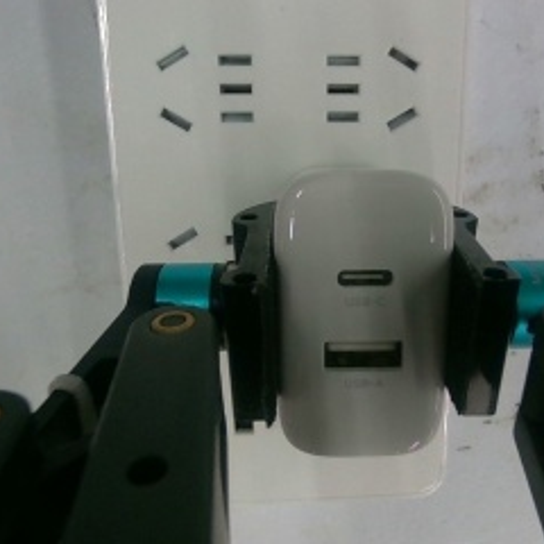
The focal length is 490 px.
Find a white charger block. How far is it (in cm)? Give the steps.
Location: (361, 221)
Edge pixels: (363, 171), (363, 454)
Size in pixels = 454 - 171 = 283 px
Actual size ~ 4.6 cm
Distance from the camera = focal length * actual size / size in pixels = 490 * 4.6 / 283 = 8.0 cm
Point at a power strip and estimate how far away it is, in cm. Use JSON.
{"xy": [266, 89], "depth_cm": 11.6}
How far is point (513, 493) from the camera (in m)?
0.178
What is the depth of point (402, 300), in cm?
7.6
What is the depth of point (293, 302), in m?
0.077
